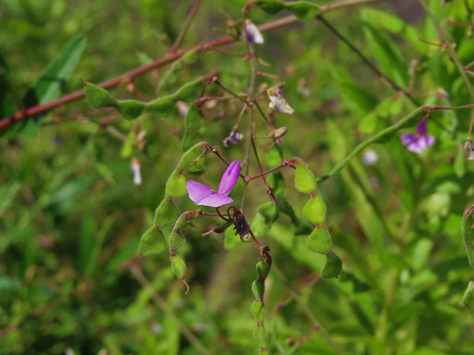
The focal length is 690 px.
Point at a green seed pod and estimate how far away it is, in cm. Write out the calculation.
Pixel: (192, 127)
Edges: (186, 149), (196, 106)
Size in the image = √((196 − 186)² + (149 − 106)²) = 44 px
True size ≈ 1.1 cm
Distance from the camera = focal length × true size ÷ size in the image = 690 × 1.1 ÷ 44 = 17.3 cm
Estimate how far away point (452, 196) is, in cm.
22.1
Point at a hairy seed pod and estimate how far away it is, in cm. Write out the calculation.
Pixel: (315, 218)
Edges: (296, 158), (332, 276)
Size in the image = √((332 − 296)² + (276 − 158)²) = 123 px
True size ≈ 2.5 cm
Distance from the camera = focal length × true size ÷ size in the image = 690 × 2.5 ÷ 123 = 14.0 cm
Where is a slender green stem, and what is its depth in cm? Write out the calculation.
Pixel: (250, 109)
Edges: (243, 211), (246, 5)
Size in the image = √((246 − 243)² + (211 − 5)²) = 206 px
True size ≈ 4.6 cm
Distance from the camera = focal length × true size ÷ size in the image = 690 × 4.6 ÷ 206 = 15.4 cm
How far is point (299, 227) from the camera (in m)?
0.17
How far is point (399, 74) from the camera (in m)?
0.21
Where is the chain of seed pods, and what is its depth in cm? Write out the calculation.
Pixel: (142, 107)
Edges: (90, 103), (200, 94)
Size in the image = √((200 − 90)² + (103 − 94)²) = 110 px
True size ≈ 2.6 cm
Distance from the camera = focal length × true size ÷ size in the image = 690 × 2.6 ÷ 110 = 16.3 cm
